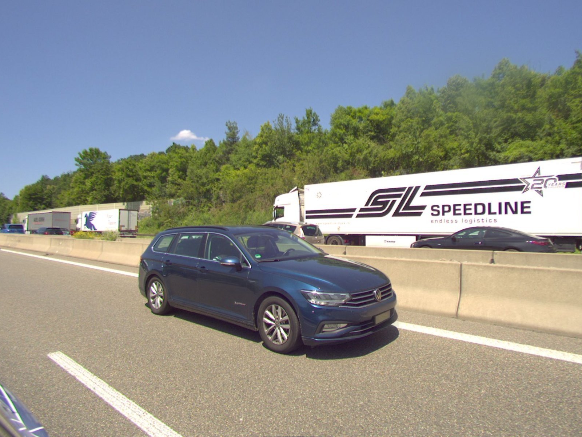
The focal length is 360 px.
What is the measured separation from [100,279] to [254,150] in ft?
166

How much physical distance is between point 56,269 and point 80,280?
3.69m

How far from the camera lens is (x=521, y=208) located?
14642 mm

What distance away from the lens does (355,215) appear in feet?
65.0

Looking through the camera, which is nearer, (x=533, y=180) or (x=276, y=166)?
(x=533, y=180)

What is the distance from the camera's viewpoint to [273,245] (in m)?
6.37

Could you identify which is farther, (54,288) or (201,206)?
(201,206)

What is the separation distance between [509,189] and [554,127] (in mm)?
17235

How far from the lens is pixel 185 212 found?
61751 millimetres

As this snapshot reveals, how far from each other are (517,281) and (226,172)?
56466 millimetres

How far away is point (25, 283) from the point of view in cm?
951

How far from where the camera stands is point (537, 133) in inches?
1105

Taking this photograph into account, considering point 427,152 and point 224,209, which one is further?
point 224,209

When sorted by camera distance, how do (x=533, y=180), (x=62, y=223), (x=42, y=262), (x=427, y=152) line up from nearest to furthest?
1. (x=533, y=180)
2. (x=42, y=262)
3. (x=427, y=152)
4. (x=62, y=223)

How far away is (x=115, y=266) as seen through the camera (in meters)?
13.2

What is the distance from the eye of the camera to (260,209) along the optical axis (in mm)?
52639

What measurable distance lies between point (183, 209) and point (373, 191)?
167 feet

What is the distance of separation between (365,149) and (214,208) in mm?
26564

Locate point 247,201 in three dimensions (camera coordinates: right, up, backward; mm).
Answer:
(-6277, 2372, -52643)

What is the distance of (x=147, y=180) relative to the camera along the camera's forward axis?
3008 inches

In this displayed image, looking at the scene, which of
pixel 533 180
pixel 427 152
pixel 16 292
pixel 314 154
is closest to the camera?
pixel 16 292

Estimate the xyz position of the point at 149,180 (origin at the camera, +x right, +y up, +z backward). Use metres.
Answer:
(-29.80, 7.86, -76.61)

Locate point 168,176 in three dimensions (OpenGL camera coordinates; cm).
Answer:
(-2422, 802, -7231)
